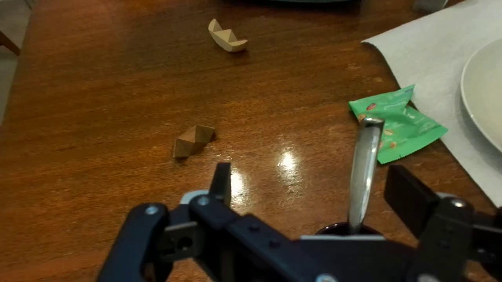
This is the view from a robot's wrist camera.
Width across the small brown block at (194, 141), please. [cm] A rough figure will do. Answer: roughly 3 cm
The small brown block at (194, 141) — how long is it in cm? A rough figure will do. Answer: Best guess, 6 cm.
Work out which of the paler block at (227, 37) and the small brown block at (194, 141) is closer to the camera. Answer: The small brown block is closest.
